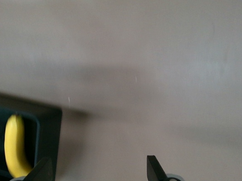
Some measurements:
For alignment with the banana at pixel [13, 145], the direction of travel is left.
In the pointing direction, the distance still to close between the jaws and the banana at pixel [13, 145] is 193 millimetres.
